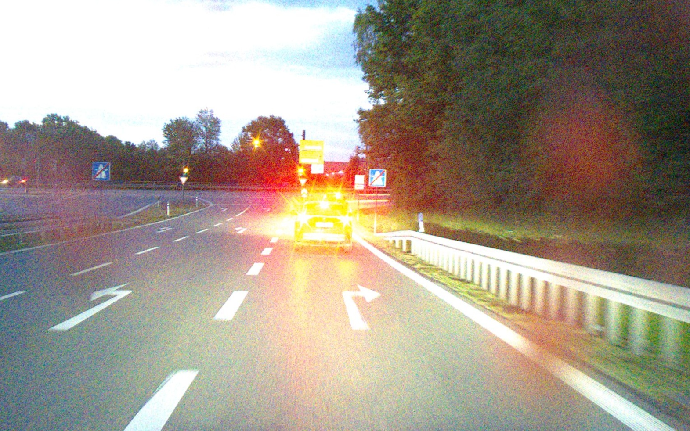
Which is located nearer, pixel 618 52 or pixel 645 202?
pixel 618 52

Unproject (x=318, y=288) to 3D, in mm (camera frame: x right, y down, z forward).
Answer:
(-490, 1297, 13296)

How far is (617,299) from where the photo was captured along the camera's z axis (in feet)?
26.8

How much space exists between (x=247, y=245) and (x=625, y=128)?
52.9 feet

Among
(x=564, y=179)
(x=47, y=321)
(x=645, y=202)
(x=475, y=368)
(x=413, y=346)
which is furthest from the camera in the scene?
(x=564, y=179)

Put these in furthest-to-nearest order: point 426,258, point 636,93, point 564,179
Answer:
point 426,258, point 564,179, point 636,93

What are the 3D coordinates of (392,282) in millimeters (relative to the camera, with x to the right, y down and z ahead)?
(974, 1309, 14534)

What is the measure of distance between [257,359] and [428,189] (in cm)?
3064

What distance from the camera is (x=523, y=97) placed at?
759 inches

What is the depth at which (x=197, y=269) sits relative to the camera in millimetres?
16695

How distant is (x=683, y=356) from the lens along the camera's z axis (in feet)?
25.6

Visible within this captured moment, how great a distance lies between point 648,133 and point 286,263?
9940 millimetres

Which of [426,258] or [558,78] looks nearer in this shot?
[558,78]

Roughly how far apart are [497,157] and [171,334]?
18.6m

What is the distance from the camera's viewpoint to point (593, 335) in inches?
353

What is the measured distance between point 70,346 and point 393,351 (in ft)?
11.4

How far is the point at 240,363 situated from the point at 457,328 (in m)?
3.17

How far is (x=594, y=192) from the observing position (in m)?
14.6

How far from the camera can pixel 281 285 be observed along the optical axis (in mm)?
13612

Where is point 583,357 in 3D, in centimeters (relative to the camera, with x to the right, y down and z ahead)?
(247, 140, 730)

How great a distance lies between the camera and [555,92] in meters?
15.7

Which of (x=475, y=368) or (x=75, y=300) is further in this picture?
(x=75, y=300)

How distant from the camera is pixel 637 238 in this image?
510 inches
